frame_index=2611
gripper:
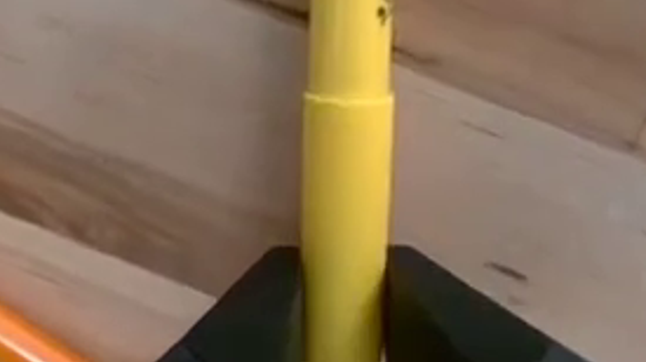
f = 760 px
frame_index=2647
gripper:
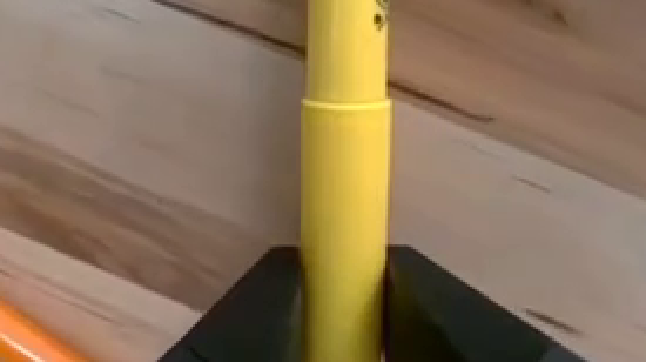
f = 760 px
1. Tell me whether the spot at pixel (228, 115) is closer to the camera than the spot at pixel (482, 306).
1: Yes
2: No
2
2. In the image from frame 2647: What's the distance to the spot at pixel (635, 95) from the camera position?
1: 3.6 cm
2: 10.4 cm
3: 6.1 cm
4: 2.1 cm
2
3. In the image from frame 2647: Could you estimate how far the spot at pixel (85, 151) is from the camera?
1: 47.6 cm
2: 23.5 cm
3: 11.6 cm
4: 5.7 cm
3
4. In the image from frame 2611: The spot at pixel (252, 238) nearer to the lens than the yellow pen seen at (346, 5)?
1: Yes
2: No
2
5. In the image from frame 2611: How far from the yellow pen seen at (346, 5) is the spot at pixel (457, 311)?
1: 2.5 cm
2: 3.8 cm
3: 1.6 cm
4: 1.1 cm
2
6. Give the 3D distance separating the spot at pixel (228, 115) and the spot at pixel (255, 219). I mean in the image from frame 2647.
1.6 cm.
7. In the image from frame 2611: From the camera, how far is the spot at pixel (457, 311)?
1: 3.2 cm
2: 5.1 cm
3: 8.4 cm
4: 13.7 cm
3
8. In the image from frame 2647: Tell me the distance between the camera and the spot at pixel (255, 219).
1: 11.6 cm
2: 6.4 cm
1
